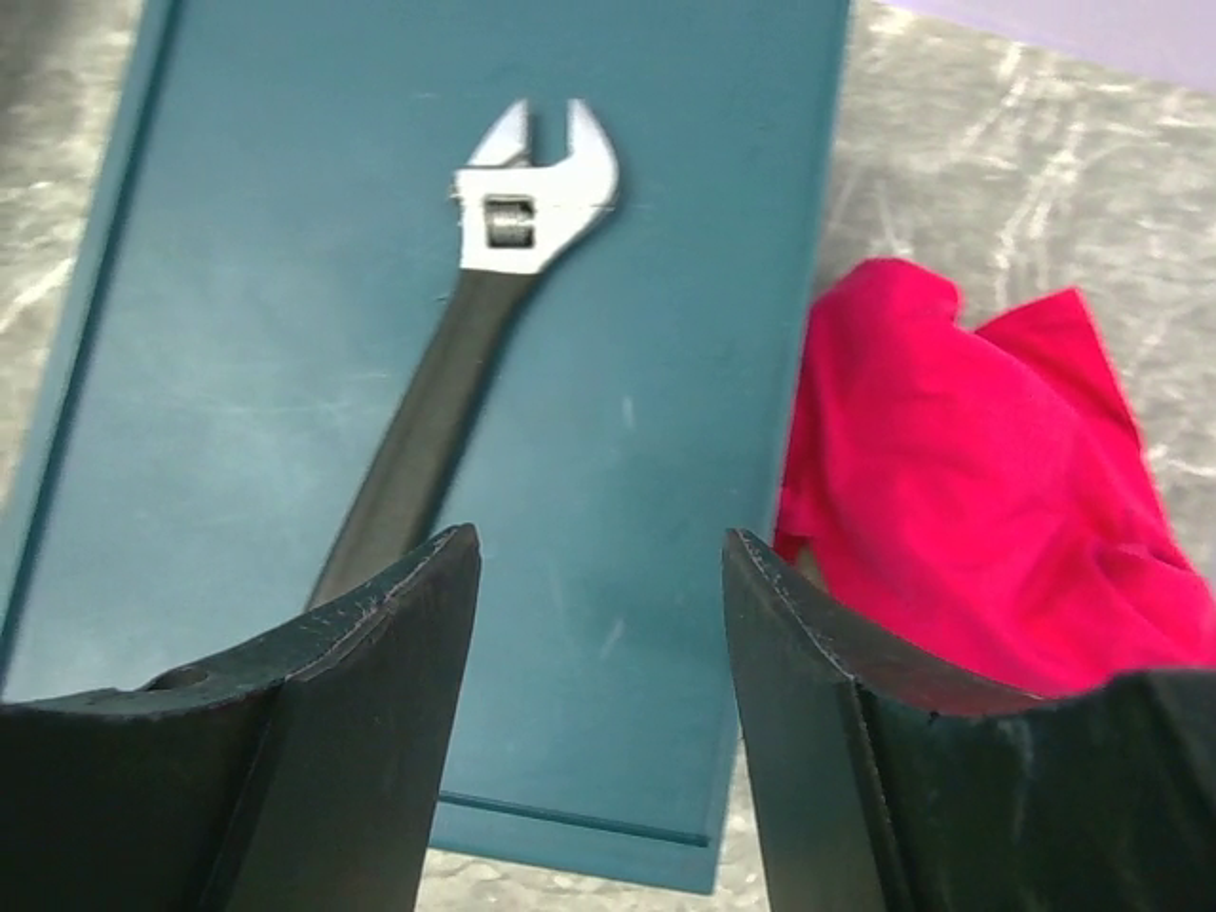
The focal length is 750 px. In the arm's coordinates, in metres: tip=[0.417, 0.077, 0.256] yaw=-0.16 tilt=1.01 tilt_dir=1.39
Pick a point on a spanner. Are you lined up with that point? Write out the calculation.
Spanner: at (525, 213)
Going straight down, the gripper lands at: (598, 546)
Gap right in the image ≈ -0.024 m
Gap up in the image ≈ 0.103 m
Image right, in the arm's axes = (cos(yaw), sin(yaw)) = (cos(-0.16), sin(-0.16)) = (0.987, -0.159)
Image up, in the arm's axes = (-sin(yaw), cos(yaw)) = (0.159, 0.987)
Move = gap right × image right + gap up × image up = -0.024 × (0.987, -0.159) + 0.103 × (0.159, 0.987) = (-0.007, 0.105) m
New position = tip + move = (0.417, 0.077) + (-0.007, 0.105) = (0.410, 0.182) m
Distance to move = √((-0.007)² + 0.105²) = 0.105 m
Lined up (within 0.02 m)? 0.105 ≥ 0.02, so no
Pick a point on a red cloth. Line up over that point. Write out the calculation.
Red cloth: at (969, 494)
Going straight down, the gripper lands at: (598, 546)
Gap right in the image ≈ 0.162 m
Gap up in the image ≈ 0.023 m
Image right, in the arm's axes = (cos(yaw), sin(yaw)) = (cos(-0.16), sin(-0.16)) = (0.987, -0.159)
Image up, in the arm's axes = (-sin(yaw), cos(yaw)) = (0.159, 0.987)
Move = gap right × image right + gap up × image up = 0.162 × (0.987, -0.159) + 0.023 × (0.159, 0.987) = (0.164, -0.003) m
New position = tip + move = (0.417, 0.077) + (0.164, -0.003) = (0.581, 0.074) m
Distance to move = √(0.164² + (-0.003)²) = 0.164 m
Lined up to begin with (within 0.02 m)? 0.164 ≥ 0.02, so no
